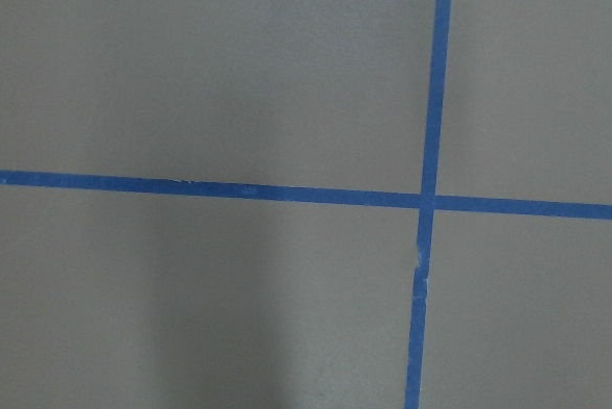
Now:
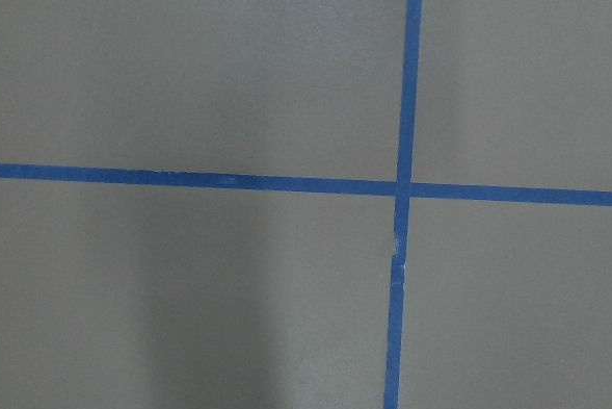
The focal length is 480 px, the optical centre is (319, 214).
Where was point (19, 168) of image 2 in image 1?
[37, 175]
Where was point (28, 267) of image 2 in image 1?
[46, 276]
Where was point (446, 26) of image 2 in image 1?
[474, 35]
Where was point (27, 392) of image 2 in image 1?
[45, 401]
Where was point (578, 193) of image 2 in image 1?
[606, 208]
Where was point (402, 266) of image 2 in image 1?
[425, 280]
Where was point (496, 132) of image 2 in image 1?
[523, 145]
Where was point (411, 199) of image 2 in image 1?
[436, 211]
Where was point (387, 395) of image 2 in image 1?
out of view
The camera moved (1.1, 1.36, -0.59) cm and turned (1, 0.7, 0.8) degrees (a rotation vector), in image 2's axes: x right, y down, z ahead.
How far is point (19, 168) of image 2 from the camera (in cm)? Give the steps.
Match in image 1: (37, 175)
Lens distortion: small
Without the rotation = (37, 175) rotated by (-1, -0.7, -0.8) degrees = (29, 187)
Disparity in y = 187 - 168 = 19 px
Pixels from centre = 187 - 214 = -27 px
Depth = (focal length * move down - pixels from centre * move ahead) / disparity = (480 * 1.36 - (-27) * (-0.59)) / 19 = (652.8 - 15.93) / 19 = 636.87 / 19 = 33.5 cm
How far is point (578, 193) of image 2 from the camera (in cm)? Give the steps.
Match in image 1: (606, 208)
Lens distortion: small
Without the rotation = (606, 208) rotated by (-1, -0.7, -0.8) degrees = (598, 212)
Disparity in x = 598 - 578 = 20 px
Pixels from centre = 598 - 319 = 279 px
Depth = (focal length * move right - pixels from centre * move ahead) / disparity = (480 * 1.1 - 279 * (-0.59)) / 20 = (528 - (-164.61)) / 20 = 692.61 / 20 = 34.6 cm
